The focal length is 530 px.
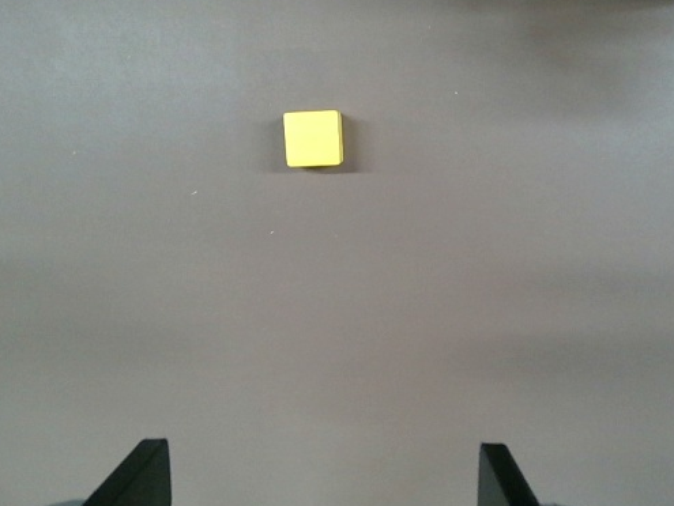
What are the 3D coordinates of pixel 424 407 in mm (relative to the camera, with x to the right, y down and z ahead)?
(98, 174, 585)

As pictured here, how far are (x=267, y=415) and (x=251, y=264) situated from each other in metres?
0.178

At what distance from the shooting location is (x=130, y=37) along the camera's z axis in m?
0.530

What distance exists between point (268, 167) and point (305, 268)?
0.365 ft

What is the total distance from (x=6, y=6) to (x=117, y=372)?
393 mm

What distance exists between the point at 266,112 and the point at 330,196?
0.345 feet

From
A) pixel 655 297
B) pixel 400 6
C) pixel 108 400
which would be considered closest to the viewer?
pixel 400 6

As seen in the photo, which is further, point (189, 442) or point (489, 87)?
point (189, 442)

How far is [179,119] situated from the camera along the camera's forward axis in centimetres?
54.3

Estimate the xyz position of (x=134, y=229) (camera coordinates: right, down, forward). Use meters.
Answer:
(-0.215, -0.025, 0.572)

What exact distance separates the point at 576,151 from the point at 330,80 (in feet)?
0.834

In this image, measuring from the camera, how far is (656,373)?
55.1 centimetres

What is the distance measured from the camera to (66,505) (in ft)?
2.148

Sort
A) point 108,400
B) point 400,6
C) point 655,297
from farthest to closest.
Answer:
1. point 108,400
2. point 655,297
3. point 400,6

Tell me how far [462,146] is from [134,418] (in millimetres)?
480

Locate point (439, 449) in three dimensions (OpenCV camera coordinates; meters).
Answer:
(0.117, 0.226, 0.594)

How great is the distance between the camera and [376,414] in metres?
0.592

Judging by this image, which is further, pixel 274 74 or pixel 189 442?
pixel 189 442

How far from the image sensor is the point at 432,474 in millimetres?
601

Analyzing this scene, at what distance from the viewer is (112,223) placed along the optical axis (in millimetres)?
572

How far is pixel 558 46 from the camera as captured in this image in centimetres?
49.5

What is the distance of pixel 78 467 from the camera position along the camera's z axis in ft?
2.104
